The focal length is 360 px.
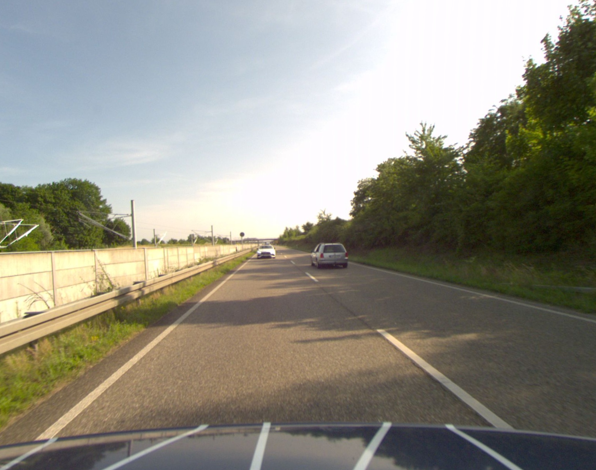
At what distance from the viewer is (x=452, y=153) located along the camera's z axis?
933 inches

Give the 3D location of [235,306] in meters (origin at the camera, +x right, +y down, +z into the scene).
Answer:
(-1.72, 1.93, 9.35)

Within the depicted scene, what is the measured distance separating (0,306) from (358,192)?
73313mm

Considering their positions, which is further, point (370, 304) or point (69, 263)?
point (69, 263)

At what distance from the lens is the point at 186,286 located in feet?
41.7

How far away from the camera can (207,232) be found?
75.0 metres

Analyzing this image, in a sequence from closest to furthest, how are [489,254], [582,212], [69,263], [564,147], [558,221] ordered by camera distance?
[582,212] → [564,147] → [558,221] → [489,254] → [69,263]

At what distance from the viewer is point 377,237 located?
33.9 m

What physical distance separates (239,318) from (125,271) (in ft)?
70.3

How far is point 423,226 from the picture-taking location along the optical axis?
25.7 metres

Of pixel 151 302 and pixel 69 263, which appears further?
pixel 69 263

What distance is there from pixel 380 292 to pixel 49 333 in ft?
29.7

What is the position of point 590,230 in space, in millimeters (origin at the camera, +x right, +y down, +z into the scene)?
(10429, -136, 13815)

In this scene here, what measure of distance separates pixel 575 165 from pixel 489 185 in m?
8.45

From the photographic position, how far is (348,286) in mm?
13017

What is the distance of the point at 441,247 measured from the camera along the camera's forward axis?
936 inches

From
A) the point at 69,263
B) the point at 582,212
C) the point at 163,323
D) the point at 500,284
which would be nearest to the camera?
the point at 163,323

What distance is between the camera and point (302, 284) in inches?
543

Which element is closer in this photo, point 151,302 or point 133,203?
point 151,302

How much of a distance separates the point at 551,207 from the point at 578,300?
26.8ft

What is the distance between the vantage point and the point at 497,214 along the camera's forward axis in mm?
16419

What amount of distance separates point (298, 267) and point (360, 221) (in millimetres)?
17750

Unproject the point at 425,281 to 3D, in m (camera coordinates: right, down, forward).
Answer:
(4.66, 1.75, 13.63)
